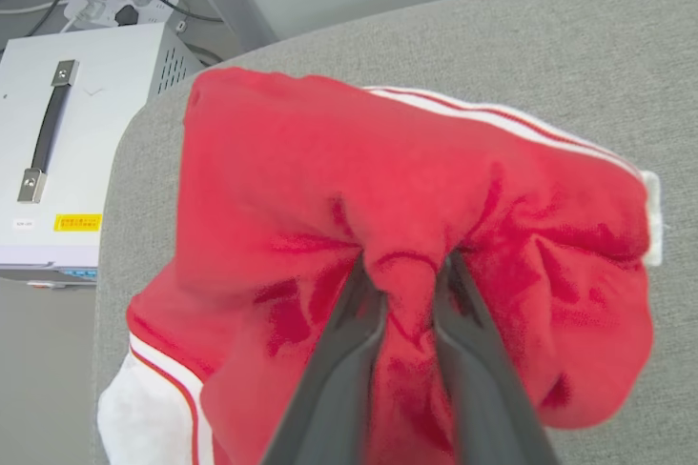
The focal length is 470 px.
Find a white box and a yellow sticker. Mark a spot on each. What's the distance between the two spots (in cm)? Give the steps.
White box: at (59, 149), depth ≈ 58.4 cm
Yellow sticker: at (78, 222), depth ≈ 54.6 cm
Difference across the image ≈ 10.7 cm
Depth difference = 58.4 - 54.6 = 3.8 cm
Straight-line distance = √(difference across the image² + depth difference²) = √(10.7² + 3.8²) = 11.4 cm
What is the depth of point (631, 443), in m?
0.210
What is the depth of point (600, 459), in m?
0.211
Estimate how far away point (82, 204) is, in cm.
55.3
